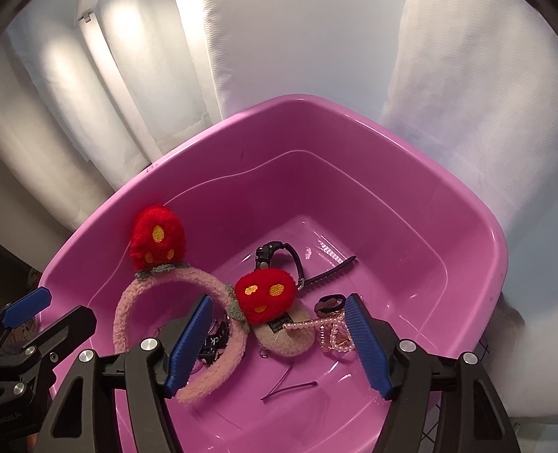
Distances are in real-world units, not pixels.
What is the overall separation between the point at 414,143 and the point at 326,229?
17.4 cm

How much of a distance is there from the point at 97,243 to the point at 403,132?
0.30m

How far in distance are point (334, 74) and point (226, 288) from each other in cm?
24.4

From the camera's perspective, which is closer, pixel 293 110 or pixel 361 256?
pixel 293 110

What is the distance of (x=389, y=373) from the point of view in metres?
0.06

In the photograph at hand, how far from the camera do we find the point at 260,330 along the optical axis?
22.5 centimetres

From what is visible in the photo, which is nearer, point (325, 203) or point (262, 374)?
point (262, 374)

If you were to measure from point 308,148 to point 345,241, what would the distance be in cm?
12.7

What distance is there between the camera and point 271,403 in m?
0.21

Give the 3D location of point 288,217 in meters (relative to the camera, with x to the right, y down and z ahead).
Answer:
(0.014, -0.013, 0.338)

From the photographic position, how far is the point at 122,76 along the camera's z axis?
26.0cm

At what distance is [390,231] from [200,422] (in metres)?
0.31

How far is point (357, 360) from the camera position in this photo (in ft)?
0.75

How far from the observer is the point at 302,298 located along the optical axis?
0.28 m

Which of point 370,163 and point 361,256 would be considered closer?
point 370,163

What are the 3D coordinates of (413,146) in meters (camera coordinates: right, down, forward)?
(0.106, -0.066, 0.156)

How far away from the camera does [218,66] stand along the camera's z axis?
0.18m

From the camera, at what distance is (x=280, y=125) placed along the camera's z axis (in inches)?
9.41

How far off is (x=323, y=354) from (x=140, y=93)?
1.621 ft

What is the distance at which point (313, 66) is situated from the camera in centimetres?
19.4

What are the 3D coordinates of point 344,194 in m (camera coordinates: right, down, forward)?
(0.071, -0.036, 0.244)
